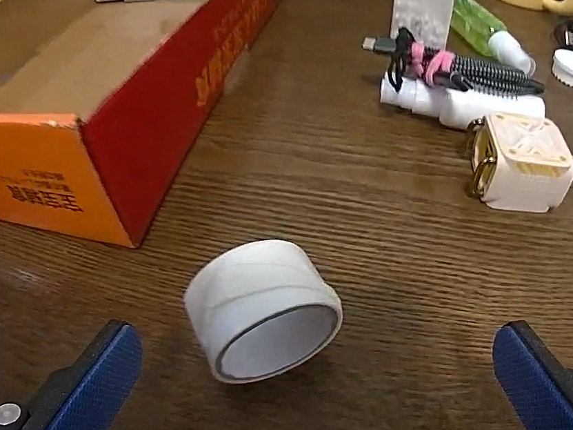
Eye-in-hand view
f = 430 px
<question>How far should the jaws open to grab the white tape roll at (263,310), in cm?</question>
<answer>Maybe 4.1 centimeters.</answer>
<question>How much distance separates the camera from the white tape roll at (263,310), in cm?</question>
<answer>Looks like 10.8 centimeters.</answer>
